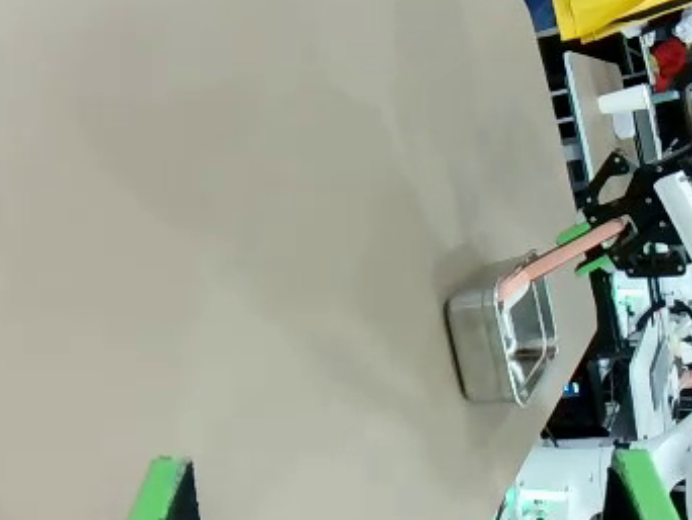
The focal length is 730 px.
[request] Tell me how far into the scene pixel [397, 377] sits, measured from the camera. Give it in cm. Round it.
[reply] 58 cm
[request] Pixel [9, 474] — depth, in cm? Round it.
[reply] 28 cm
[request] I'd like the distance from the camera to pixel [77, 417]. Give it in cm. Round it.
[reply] 31 cm
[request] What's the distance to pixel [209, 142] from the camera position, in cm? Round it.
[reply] 42 cm
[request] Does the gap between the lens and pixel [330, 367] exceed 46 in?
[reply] no
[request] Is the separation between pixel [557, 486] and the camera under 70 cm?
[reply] no
